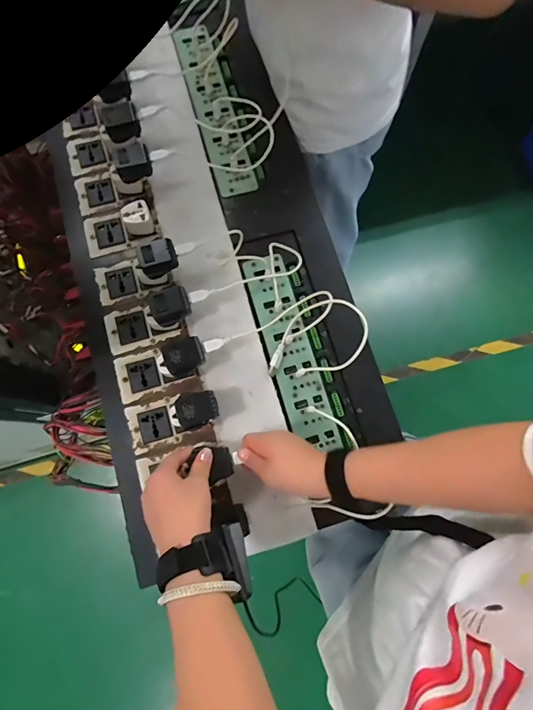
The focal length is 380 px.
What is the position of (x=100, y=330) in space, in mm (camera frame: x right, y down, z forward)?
(-231, -34, 524)

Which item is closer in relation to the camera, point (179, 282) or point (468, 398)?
point (179, 282)

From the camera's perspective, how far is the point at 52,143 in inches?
22.87

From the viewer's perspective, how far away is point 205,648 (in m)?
0.28

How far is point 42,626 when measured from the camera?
102.4cm

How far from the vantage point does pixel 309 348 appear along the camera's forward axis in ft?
1.75

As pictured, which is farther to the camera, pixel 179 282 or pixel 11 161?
pixel 11 161

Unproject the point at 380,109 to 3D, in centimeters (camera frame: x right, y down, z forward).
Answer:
(17.9, -38.6, 58.9)

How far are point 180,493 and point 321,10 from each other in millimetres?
565

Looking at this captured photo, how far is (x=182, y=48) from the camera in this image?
63.2 centimetres

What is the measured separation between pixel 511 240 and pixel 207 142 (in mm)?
1379

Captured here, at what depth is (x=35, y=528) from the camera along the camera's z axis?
139.5 centimetres

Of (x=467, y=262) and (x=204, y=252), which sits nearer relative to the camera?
(x=204, y=252)

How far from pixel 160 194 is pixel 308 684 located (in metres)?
0.74

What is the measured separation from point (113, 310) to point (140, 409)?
14.5 centimetres

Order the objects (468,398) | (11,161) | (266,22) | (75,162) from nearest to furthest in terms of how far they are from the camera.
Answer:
(266,22)
(75,162)
(11,161)
(468,398)

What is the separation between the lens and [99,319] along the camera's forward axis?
526 mm

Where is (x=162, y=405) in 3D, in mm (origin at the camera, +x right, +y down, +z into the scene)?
(-140, 68, 506)

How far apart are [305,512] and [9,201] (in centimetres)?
68.0

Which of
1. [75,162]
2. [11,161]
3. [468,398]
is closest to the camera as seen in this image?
[75,162]

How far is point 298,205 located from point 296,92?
5.96 inches

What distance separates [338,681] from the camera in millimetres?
413

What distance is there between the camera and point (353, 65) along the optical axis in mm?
489
